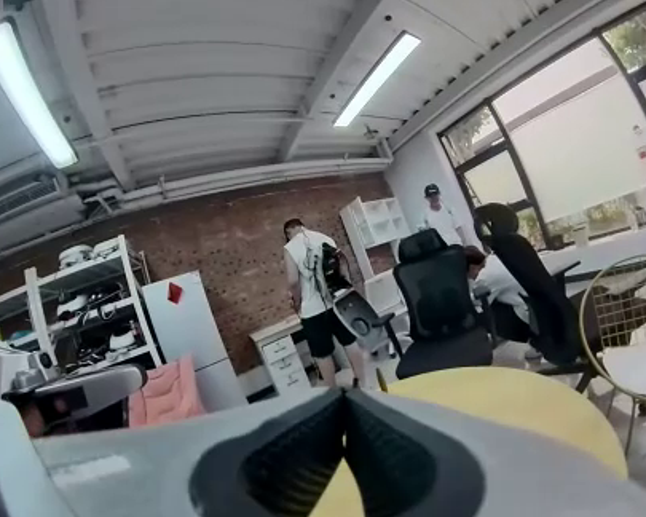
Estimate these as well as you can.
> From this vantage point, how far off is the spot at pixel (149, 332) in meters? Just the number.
1.84
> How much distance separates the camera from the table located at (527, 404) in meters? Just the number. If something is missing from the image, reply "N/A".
0.32
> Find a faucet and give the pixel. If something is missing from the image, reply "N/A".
N/A
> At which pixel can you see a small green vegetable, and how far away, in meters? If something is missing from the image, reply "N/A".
N/A
